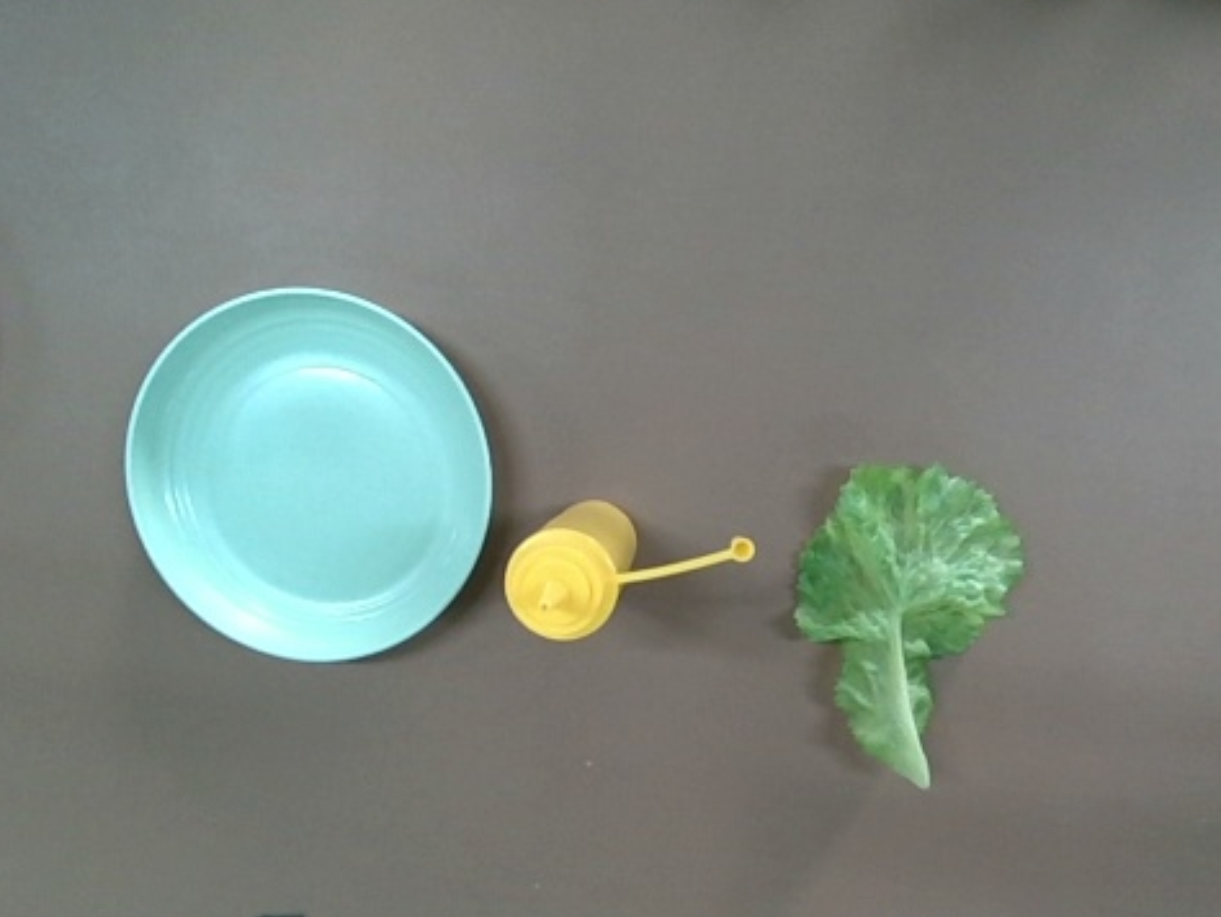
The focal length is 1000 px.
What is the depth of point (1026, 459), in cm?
54.5
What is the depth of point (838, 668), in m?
0.568
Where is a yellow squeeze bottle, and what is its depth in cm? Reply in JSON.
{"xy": [570, 567], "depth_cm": 41.0}
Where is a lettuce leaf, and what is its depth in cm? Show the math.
Position in the image: (913, 565)
Edges: (845, 715), (952, 475)
Size in pixels = sqrt((952 - 845)^2 + (715 - 475)^2) = 263 px
Real size ≈ 14.3 cm
Distance = focal length * real size / size in pixels = 1000 * 14.3 / 263 = 54.4 cm
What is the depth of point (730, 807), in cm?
58.4
